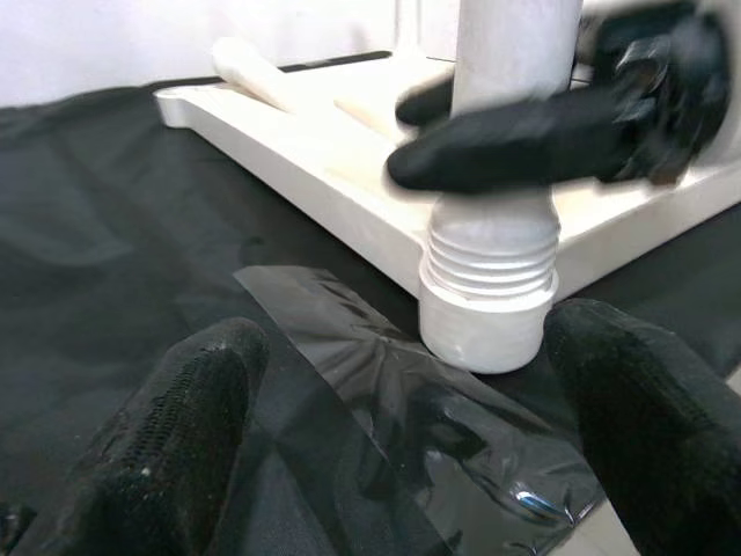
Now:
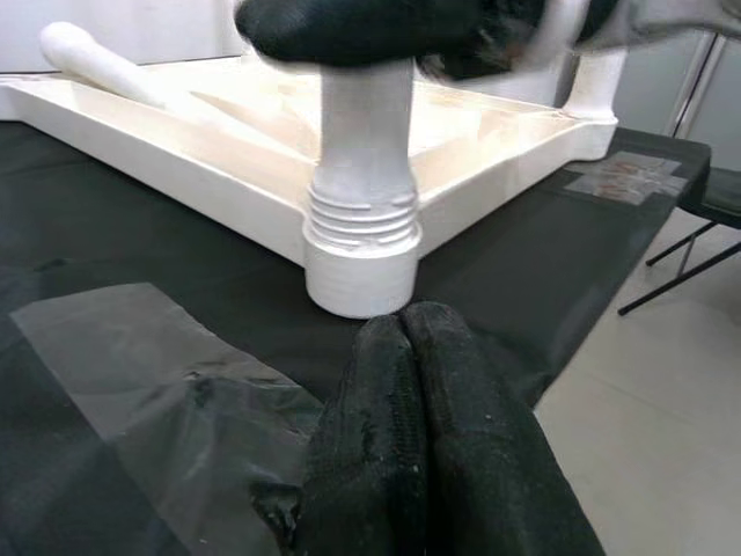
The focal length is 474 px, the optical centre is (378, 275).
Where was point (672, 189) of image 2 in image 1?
out of view
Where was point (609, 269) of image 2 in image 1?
out of view
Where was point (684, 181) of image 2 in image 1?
out of view
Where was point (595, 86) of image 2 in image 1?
out of view
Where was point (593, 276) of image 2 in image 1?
out of view
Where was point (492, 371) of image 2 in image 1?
on the gripper
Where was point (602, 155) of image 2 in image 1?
out of view
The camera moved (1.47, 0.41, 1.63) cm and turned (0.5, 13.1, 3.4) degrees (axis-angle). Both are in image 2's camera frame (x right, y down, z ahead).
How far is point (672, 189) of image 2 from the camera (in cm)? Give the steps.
In image 1: out of view, so can't triangulate
Depth by eye ~ 41.6 cm
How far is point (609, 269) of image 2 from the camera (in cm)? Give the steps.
In image 1: out of view, so can't triangulate
Depth by eye ~ 28.6 cm
